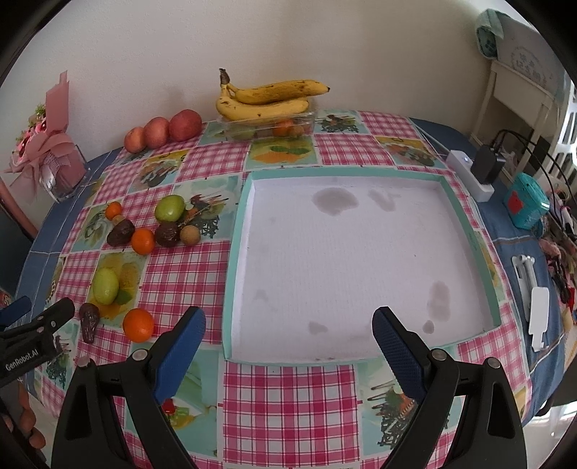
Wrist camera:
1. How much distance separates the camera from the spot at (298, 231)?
around 0.261 metres
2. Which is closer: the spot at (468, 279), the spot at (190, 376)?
the spot at (190, 376)
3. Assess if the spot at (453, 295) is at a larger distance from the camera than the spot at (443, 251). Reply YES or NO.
NO
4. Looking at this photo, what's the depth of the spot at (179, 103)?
around 0.425 metres
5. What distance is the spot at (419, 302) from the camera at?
around 0.202 metres
